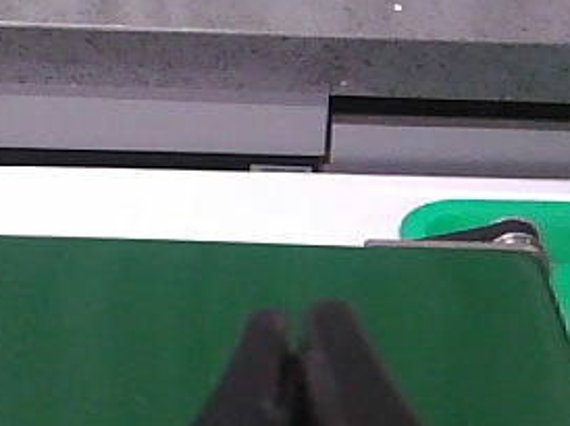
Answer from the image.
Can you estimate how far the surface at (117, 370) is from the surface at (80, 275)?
That's roughly 62 mm.

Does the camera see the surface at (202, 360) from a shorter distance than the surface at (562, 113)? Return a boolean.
True

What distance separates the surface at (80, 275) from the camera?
It's about 423 mm away.

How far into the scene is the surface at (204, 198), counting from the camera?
611 mm or so.

